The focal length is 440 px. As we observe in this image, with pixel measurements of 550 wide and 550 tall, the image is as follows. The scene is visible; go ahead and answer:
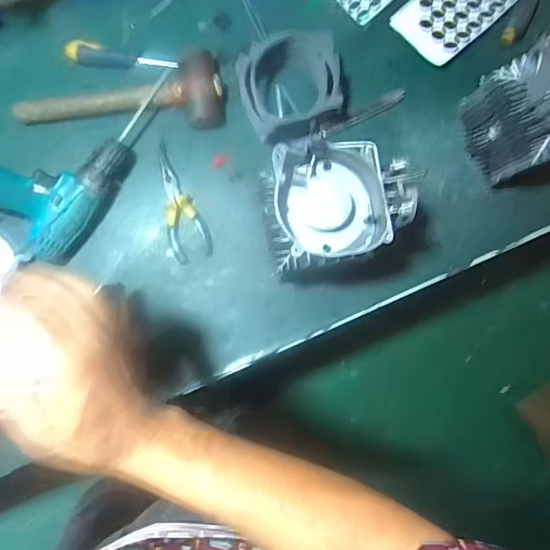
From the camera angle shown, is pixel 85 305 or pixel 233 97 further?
pixel 233 97

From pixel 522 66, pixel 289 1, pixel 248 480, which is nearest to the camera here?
pixel 248 480

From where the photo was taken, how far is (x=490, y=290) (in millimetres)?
1342

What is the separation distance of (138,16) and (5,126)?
24.8cm

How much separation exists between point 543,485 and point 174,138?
1.503 m

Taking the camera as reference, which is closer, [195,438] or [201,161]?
[195,438]

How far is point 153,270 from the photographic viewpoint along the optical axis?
2.072ft

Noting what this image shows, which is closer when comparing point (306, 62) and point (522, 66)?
point (522, 66)

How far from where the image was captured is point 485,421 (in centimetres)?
140.7

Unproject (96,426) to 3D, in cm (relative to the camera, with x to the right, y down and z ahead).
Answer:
(-12.5, 10.6, 31.2)

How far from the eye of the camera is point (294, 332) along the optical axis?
644 mm

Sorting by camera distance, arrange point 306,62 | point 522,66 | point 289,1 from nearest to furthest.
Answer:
point 522,66 → point 306,62 → point 289,1

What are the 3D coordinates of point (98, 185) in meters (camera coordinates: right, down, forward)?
(-0.236, -0.120, 0.594)

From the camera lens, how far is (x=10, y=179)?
21.65 inches

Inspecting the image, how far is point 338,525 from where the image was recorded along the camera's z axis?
0.319 meters

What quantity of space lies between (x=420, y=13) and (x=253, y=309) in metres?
0.507

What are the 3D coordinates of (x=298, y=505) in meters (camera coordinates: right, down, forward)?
(0.017, 0.171, 0.328)

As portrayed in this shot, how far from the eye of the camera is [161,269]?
632mm

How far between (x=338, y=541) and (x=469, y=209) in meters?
0.506

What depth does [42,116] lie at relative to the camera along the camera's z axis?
62.3 centimetres

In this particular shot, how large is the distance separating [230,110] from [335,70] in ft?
0.524

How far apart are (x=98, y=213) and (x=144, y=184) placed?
7.7cm

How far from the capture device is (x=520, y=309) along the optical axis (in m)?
1.332
